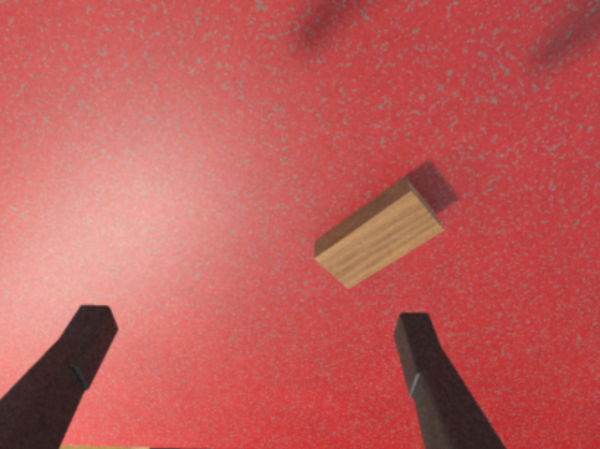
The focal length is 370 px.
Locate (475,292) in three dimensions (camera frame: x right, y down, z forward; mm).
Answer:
(109, 43, 229)

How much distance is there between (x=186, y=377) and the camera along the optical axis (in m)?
0.29

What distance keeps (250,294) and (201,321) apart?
0.05 metres

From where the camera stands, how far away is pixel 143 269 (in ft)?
0.76

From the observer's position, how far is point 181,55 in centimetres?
16.5

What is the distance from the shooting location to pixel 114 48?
165 mm

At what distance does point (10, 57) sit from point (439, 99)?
190 mm

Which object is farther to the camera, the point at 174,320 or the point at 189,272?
the point at 174,320

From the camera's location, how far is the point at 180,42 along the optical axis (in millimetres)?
163

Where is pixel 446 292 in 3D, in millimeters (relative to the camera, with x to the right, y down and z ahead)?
(92, 43, 230)

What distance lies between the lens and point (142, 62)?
16.7cm

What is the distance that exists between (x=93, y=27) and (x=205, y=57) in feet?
0.15

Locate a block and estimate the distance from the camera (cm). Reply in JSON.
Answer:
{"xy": [377, 235], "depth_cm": 19.0}

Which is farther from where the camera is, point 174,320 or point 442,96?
point 174,320

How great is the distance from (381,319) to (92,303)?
19.7 cm

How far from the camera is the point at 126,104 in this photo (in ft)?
0.58

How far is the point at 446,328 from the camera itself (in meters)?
0.25
